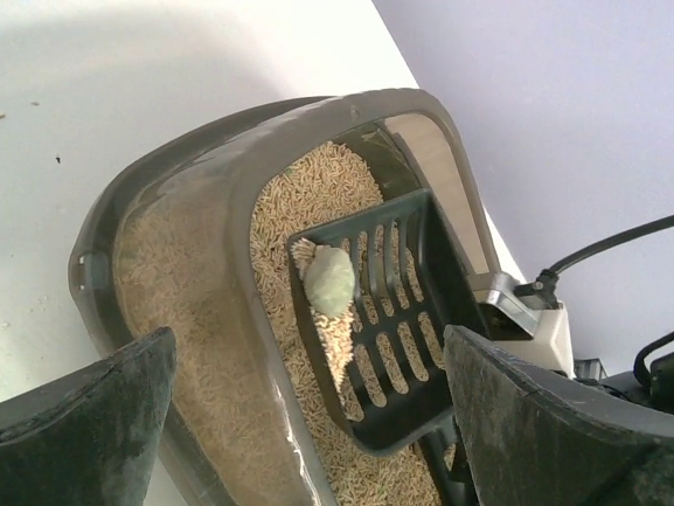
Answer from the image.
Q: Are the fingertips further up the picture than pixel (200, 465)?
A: yes
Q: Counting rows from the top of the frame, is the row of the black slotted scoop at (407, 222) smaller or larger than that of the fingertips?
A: smaller
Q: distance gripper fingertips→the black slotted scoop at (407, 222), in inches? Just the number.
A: 4.6
